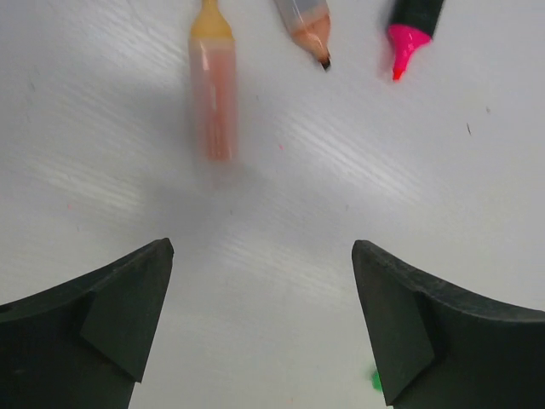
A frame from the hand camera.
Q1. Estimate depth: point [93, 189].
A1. About 18.2 centimeters from the camera.

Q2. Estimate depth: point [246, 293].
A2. About 22.6 centimeters from the camera.

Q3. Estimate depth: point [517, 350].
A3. About 5.1 centimeters from the camera.

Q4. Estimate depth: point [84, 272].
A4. About 19.4 centimeters from the camera.

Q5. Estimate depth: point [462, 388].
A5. About 6.8 centimeters from the camera.

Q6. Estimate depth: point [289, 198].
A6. About 21.2 centimeters from the camera.

